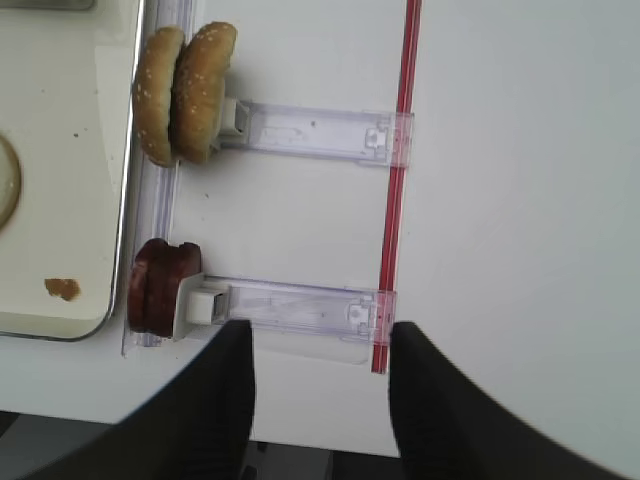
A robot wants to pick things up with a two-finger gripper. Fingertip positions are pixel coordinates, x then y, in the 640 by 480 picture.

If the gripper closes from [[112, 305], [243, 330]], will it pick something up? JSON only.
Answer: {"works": true}

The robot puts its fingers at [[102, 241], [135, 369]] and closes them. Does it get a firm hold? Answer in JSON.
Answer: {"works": false, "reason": "slips"}

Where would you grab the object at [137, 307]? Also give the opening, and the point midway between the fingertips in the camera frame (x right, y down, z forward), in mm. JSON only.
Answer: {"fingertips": [[158, 219], [203, 345]], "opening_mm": 87, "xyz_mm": [-92, 38, 318]}

